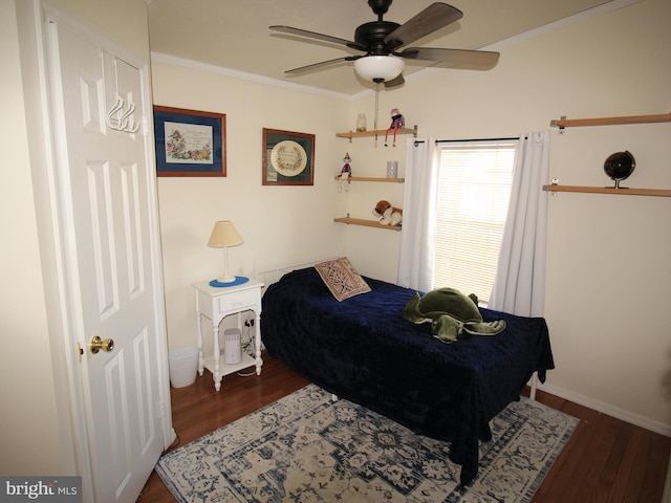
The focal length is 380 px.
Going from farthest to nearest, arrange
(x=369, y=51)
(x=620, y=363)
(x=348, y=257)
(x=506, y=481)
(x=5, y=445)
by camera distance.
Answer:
(x=348, y=257)
(x=620, y=363)
(x=506, y=481)
(x=369, y=51)
(x=5, y=445)

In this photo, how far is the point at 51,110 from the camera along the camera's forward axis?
122cm

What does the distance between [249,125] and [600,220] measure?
2.78 meters

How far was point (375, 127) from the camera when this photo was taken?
371cm

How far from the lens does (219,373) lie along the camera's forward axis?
2922mm

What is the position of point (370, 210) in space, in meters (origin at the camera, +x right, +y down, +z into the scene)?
(0.37, -0.44, 3.97)

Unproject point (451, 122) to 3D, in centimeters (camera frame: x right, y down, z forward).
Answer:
(98, -110, 320)

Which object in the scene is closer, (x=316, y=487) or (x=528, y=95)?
(x=316, y=487)

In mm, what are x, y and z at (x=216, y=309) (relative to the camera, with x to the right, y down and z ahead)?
(-903, 442, 2863)

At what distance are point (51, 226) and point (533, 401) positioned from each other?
312 cm

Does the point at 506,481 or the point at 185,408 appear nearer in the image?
the point at 506,481

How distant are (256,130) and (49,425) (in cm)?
263

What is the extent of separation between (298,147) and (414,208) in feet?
4.10

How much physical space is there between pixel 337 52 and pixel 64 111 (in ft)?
6.66

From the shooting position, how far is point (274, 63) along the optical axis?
9.70ft

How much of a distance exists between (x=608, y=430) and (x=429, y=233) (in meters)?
1.87

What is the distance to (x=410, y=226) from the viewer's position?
136 inches

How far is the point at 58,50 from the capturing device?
4.03ft

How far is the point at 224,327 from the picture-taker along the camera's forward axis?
3410 millimetres

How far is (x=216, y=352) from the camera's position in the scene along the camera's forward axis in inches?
114

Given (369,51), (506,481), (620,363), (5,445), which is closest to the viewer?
(5,445)

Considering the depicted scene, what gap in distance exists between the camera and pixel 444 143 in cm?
326

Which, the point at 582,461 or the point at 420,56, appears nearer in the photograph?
the point at 420,56
